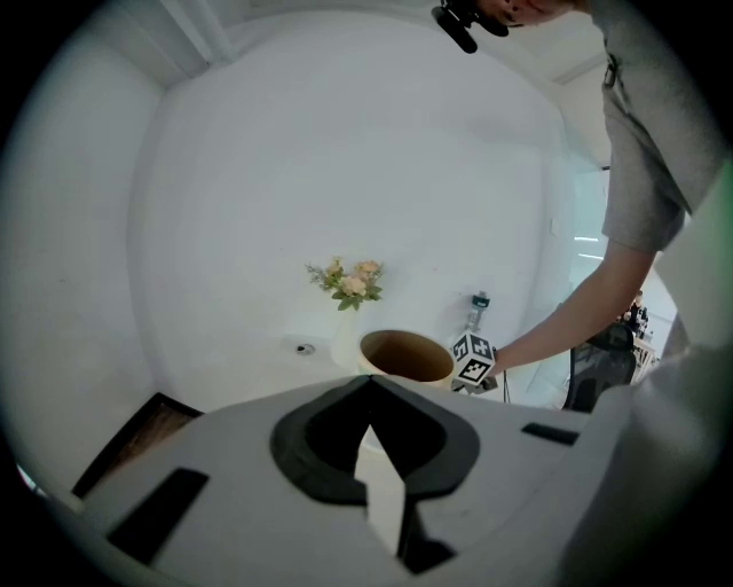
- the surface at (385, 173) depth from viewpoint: 52.5 centimeters
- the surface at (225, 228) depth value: 50.8 centimeters
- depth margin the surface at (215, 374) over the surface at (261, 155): 11.7 centimeters
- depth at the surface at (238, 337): 60.4 centimeters
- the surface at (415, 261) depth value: 61.0 centimeters
